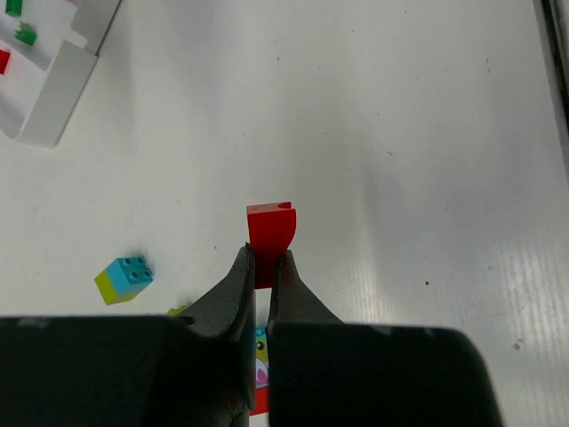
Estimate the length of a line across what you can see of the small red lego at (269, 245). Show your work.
True size ≈ 1.5 cm
Endpoints: (252, 247), (290, 243)
Size in the image = √((290 − 252)² + (247 − 243)²) = 38 px
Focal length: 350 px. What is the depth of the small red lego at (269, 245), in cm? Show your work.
Distance = focal length × true size ÷ size in the image = 350 × 1.5 ÷ 38 = 13.8 cm
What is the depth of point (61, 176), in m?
0.423
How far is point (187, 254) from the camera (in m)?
0.344
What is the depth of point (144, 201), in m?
0.369
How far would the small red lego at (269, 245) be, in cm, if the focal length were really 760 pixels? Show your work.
Distance = focal length × true size ÷ size in the image = 760 × 1.5 ÷ 38 = 30.0 cm
